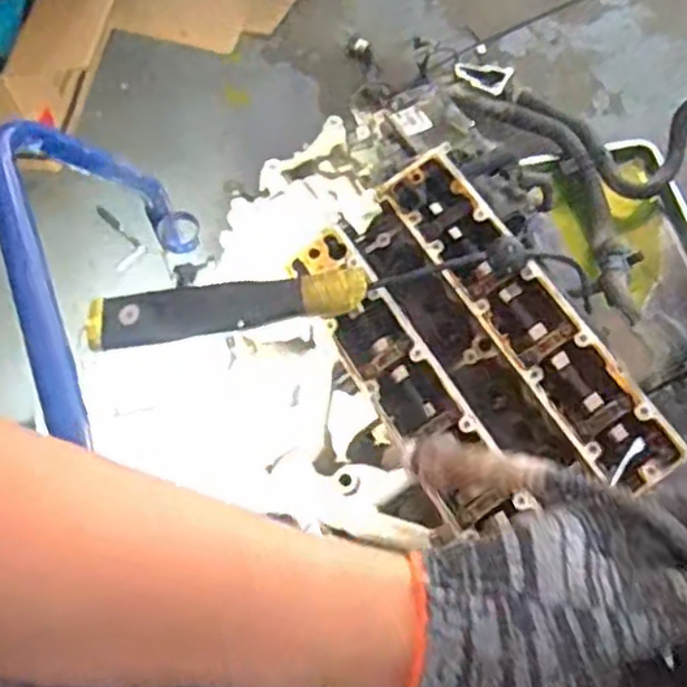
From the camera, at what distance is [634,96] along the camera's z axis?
1.902 metres

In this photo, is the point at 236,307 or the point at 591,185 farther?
the point at 591,185

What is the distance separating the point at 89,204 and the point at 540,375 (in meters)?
1.220

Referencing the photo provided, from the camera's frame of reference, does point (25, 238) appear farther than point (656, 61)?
No

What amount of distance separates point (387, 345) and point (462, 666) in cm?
63.5

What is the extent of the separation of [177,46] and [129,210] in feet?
1.500

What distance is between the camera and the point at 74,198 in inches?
69.76

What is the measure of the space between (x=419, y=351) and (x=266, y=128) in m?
1.142

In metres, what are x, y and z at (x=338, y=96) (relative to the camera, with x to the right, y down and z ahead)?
(-0.012, -0.592, 1.917)

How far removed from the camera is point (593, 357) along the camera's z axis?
2.747ft

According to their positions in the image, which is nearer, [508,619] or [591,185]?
[508,619]

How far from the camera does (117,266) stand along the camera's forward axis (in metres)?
1.735

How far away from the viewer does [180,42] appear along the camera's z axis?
1.910 m

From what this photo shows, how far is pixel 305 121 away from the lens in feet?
6.232

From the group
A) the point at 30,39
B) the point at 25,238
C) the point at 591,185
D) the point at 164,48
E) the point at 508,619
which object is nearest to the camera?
the point at 508,619

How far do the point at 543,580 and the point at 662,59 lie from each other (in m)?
1.940

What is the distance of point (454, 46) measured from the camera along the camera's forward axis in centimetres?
190.3

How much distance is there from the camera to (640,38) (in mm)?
1940

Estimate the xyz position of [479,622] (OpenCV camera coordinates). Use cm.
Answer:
(4.8, 9.6, 29.2)

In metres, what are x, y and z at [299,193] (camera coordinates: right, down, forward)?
(-0.068, -0.236, 1.266)

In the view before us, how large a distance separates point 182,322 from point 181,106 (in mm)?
1123

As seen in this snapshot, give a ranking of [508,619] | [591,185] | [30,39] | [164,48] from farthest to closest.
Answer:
[164,48]
[591,185]
[30,39]
[508,619]

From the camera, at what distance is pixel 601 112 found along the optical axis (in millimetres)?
1873
